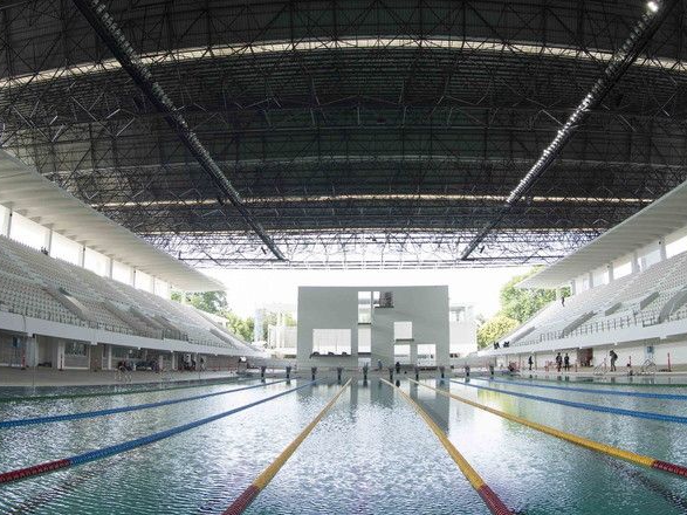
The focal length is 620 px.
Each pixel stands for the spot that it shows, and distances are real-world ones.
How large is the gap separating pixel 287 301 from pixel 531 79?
5557 cm

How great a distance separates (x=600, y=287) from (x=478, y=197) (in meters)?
16.5

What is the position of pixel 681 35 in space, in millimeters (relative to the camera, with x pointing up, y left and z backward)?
(7627, -11621, -20632)

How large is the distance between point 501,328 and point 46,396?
71833 mm

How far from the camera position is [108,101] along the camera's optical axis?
23.8 m

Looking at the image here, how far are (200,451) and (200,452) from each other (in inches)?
3.7

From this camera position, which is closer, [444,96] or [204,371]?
[444,96]

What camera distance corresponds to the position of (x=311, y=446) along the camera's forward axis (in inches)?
289

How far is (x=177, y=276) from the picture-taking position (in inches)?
2061

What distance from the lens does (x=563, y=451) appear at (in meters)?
6.78

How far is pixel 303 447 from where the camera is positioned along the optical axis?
725 centimetres

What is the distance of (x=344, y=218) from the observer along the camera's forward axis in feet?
127

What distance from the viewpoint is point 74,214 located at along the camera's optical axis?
33260 millimetres

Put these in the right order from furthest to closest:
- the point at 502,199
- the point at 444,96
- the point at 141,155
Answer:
the point at 502,199 → the point at 141,155 → the point at 444,96

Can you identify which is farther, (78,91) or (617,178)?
(617,178)

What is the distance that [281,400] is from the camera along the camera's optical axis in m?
15.8

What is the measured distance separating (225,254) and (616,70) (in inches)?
1307

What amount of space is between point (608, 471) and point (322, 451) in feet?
9.62

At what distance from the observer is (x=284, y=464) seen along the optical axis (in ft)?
19.8

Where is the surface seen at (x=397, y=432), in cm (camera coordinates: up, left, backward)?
(-241, -75, -873)

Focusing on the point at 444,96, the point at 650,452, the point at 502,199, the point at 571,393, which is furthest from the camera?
the point at 502,199

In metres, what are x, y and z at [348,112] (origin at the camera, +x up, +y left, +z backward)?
(6.16, -0.20, -25.87)

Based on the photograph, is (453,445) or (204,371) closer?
(453,445)
